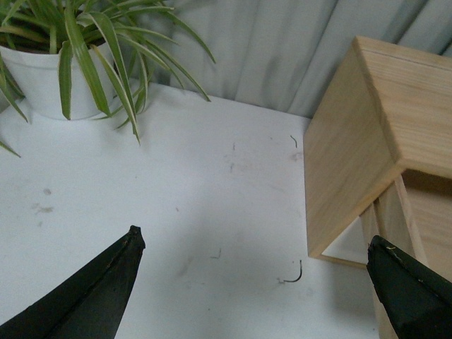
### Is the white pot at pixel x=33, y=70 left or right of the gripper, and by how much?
276 mm left

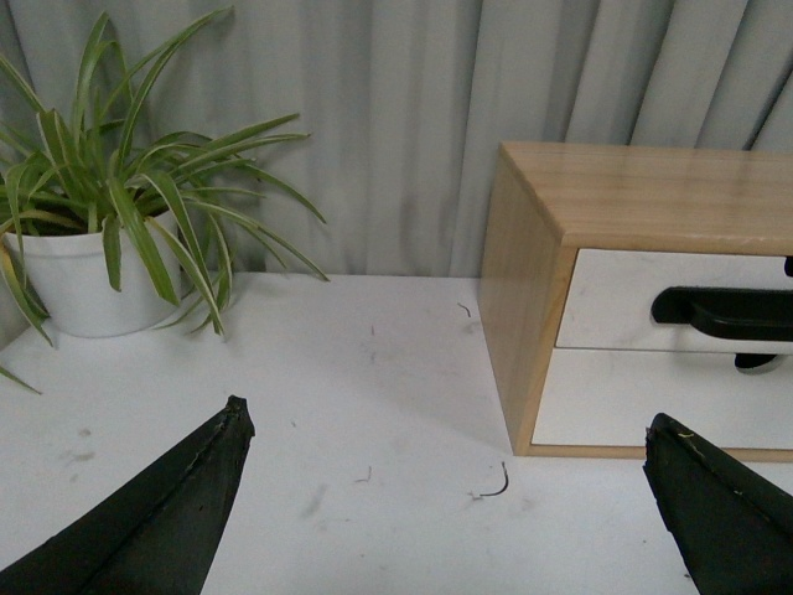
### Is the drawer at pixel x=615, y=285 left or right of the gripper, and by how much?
140 mm right

